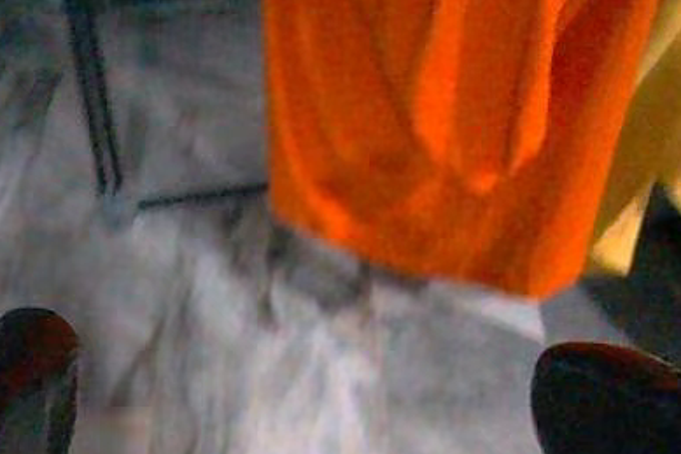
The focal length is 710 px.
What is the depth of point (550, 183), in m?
0.610
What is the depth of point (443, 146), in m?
0.615
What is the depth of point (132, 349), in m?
0.929
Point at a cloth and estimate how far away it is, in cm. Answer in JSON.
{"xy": [454, 42], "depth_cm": 56.0}
